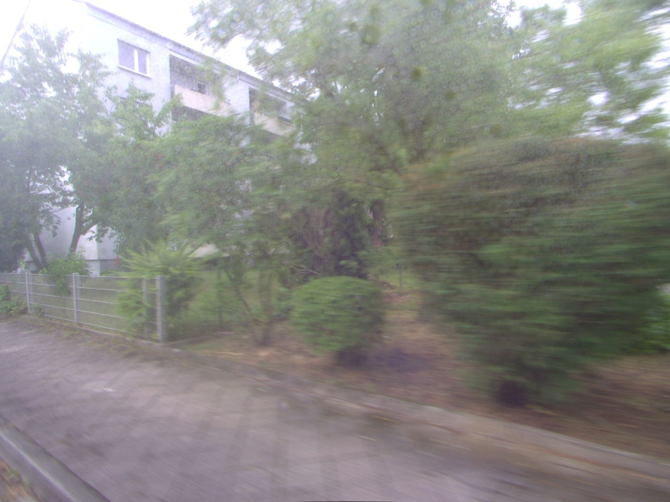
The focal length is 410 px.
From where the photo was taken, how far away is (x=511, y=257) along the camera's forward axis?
8.15 ft

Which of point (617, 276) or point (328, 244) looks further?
point (328, 244)

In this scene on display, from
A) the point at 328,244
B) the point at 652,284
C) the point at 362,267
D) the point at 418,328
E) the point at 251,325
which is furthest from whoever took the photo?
the point at 362,267

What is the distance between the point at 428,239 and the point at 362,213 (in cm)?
609

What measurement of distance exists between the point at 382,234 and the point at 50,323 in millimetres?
16579

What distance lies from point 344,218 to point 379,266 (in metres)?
1.29

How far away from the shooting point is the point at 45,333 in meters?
7.34

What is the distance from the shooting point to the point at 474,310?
2.64 m

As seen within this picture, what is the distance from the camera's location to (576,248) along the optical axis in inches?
91.4

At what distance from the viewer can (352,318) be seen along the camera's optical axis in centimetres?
407

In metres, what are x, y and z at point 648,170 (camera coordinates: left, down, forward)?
(-1.82, -0.45, 2.35)

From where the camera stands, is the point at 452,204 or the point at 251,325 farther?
the point at 251,325

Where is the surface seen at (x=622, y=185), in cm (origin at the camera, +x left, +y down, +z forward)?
(-160, -35, 227)

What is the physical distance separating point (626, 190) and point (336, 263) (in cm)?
639

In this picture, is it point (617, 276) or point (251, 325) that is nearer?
point (617, 276)

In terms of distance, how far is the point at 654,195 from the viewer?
220 centimetres

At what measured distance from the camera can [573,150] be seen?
237 cm

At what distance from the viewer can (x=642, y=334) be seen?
308cm

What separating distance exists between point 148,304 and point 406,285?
815cm

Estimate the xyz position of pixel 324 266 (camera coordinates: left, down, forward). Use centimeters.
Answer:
(22, 33, 887)

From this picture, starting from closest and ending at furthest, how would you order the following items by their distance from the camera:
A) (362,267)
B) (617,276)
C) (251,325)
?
1. (617,276)
2. (251,325)
3. (362,267)

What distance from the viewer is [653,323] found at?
2.57 m

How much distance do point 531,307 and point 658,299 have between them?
0.69 metres
